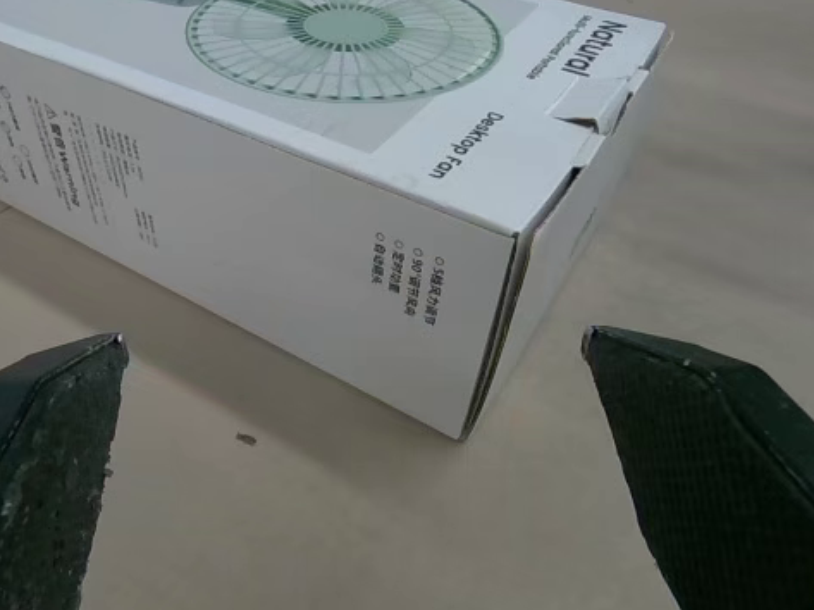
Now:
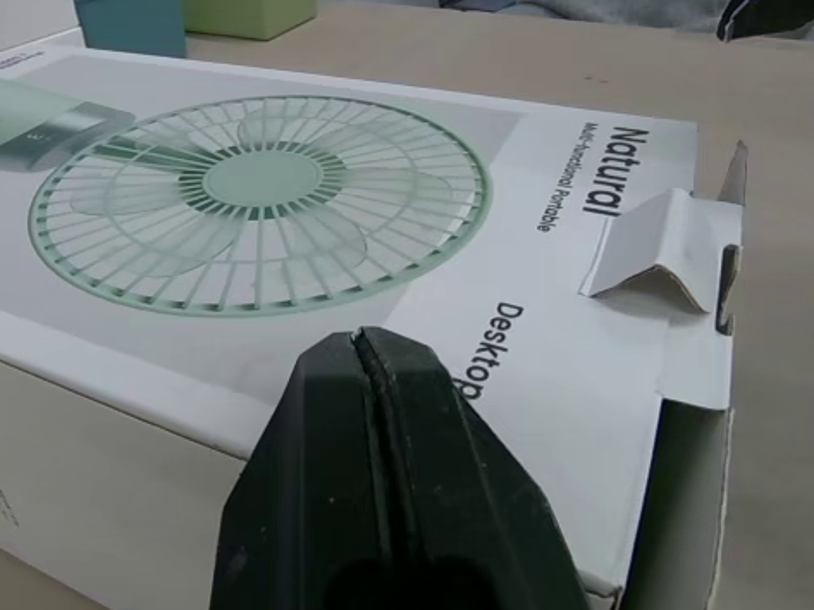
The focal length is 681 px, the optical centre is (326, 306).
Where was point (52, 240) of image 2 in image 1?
[204, 49]
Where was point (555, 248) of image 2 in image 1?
[534, 89]
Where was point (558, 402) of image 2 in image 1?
[513, 160]
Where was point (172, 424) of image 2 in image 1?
[292, 147]
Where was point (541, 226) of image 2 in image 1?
[529, 75]
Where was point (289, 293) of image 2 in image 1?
[359, 93]
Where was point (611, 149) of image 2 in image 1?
[595, 34]
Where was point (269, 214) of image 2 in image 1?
[348, 49]
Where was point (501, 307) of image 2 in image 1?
[490, 114]
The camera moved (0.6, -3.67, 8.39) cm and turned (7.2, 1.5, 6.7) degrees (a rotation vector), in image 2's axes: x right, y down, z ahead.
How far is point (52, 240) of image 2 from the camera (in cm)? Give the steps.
In image 1: (204, 49)
Lens distortion: small
With the camera's turn undone = (204, 49) rotated by (-7.2, -1.5, -6.7) degrees = (167, 158)
Shift in x = 167 - 52 = 115 px
Pixels from centre = 167 - 326 = -159 px
Depth = (focal length × move right - pixels from centre × move ahead) / shift = (681 × 0.6 - (-159) × 8.39) / 115 = (408.6 - (-1334.01)) / 115 = 1742.61 / 115 = 15.2 cm
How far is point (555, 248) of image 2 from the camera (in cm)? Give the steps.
In image 1: (534, 89)
Lens distortion: small
With the camera's turn undone = (534, 89) rotated by (-7.2, -1.5, -6.7) degrees = (487, 161)
Shift in y = 161 - 248 = -87 px
Pixels from centre = 161 - 306 = -145 px
Depth = (focal length × move down - pixels from centre × move ahead) / shift = (681 × (-3.67) - (-145) × 8.39) / (-87) = (-2499.27 - (-1216.55)) / (-87) = -1282.72 / (-87) = 14.7 cm
